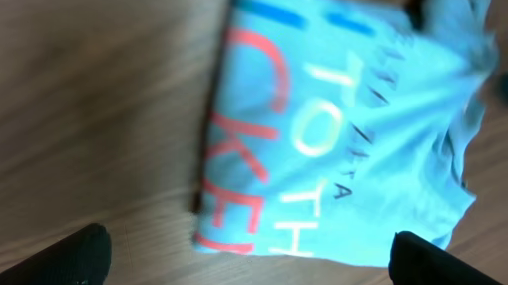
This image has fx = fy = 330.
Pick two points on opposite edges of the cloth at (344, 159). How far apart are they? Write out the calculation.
Physical size: about 20.3 cm
Edges: (336, 260), (358, 1)
Apparent size = sqrt((358 - 336)^2 + (260 - 1)^2) = 260 px
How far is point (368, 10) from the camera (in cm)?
22.8
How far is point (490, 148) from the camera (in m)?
0.308
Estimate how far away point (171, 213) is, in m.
0.252
